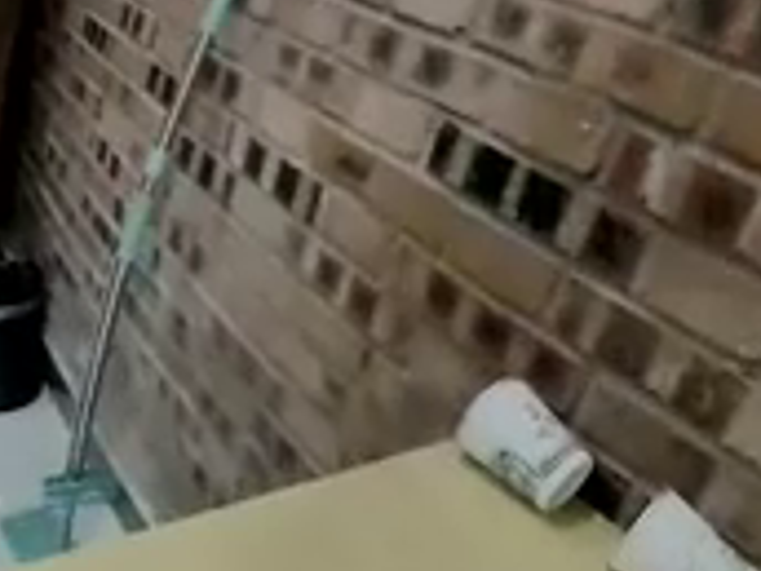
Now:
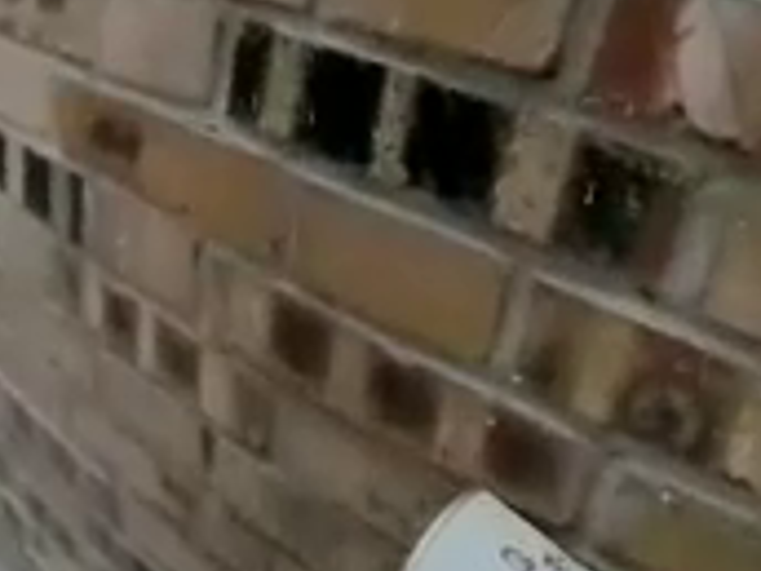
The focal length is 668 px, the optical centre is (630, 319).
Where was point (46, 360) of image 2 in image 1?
[257, 296]
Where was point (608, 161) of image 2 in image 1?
[611, 221]
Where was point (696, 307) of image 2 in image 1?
[642, 297]
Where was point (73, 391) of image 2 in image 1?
[273, 318]
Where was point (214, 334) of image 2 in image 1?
[390, 288]
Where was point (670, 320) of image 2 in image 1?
[629, 302]
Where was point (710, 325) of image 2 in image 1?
[647, 306]
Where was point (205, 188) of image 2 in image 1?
[404, 205]
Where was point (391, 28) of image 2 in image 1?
[521, 141]
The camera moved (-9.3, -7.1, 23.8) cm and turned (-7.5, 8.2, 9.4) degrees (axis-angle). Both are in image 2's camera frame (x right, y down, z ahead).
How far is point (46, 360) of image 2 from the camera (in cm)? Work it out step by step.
Match in image 1: (257, 296)
Lens distortion: too large to triangulate
Estimated depth ≈ 43.0 cm
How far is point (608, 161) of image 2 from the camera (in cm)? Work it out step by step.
Match in image 1: (611, 221)
Lens distortion: small
With the camera's turn undone = (611, 221) rotated by (7.5, -8.2, -9.4) degrees = (489, 140)
Parallax in x = 489 − 608 = -119 px
Pixels from centre = 489 − 630 = -141 px
Depth = (focal length × move right − pixels from centre × move ahead) / parallax = (668 × (-9.3) − (-141) × 23.8) / (-119) = (-6212.4 − (-3355.8)) / (-119) = -2856.6 / (-119) = 24.0 cm
